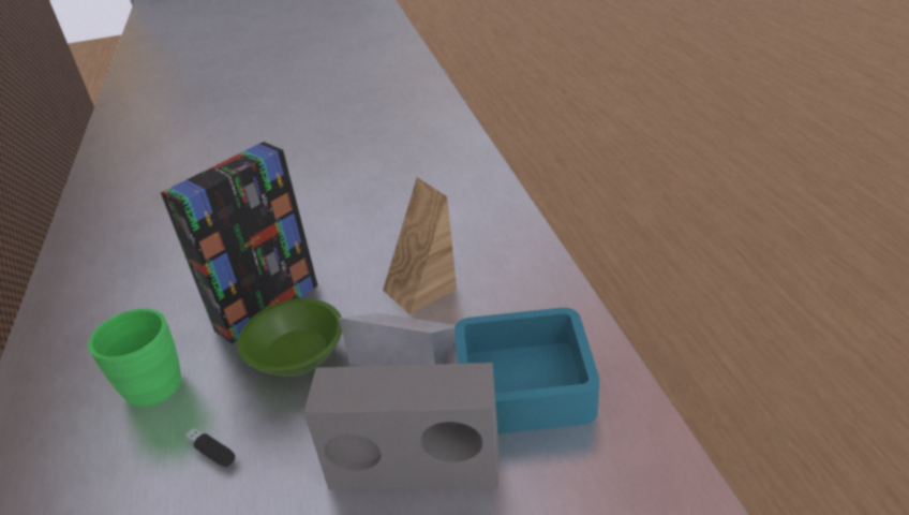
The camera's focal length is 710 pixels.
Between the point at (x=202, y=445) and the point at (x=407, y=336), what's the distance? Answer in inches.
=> 7in
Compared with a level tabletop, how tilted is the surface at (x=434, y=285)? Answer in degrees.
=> 90°
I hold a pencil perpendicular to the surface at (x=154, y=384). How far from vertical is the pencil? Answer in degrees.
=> 82°
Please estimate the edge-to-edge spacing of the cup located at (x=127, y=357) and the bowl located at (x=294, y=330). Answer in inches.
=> 2in
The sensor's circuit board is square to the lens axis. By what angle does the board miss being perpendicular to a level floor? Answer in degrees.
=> 37°
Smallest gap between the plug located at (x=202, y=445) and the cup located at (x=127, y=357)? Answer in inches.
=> 2in
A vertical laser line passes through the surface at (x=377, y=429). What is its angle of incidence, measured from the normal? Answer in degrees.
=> 90°
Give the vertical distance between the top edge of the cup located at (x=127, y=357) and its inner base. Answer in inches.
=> 2in
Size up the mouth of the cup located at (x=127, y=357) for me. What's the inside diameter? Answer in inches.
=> 2in
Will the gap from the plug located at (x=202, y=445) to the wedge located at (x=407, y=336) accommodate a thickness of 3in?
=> yes
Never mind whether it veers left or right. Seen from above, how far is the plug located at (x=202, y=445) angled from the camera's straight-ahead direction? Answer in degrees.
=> 51°
